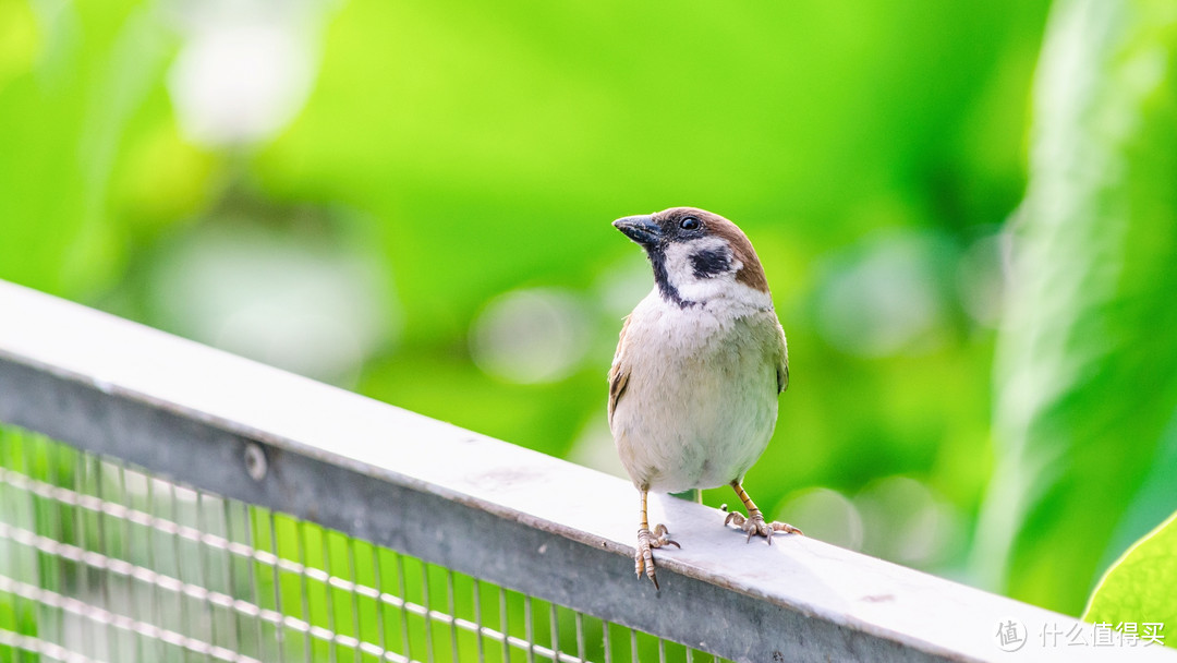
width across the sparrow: 50mm
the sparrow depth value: 602mm
